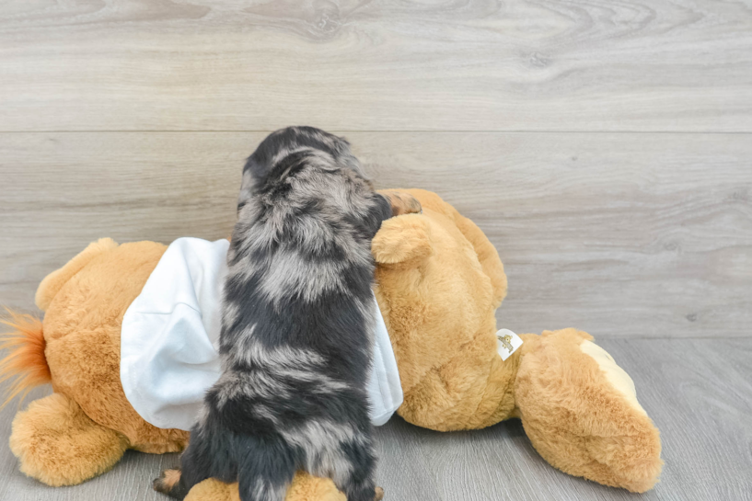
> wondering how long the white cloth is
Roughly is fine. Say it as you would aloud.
One hundred ninety-four millimetres.
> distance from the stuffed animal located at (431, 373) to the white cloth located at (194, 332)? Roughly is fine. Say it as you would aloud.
One hundred seventy-six millimetres.
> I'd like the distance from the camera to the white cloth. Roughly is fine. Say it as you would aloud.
Five hundred twenty-nine millimetres.
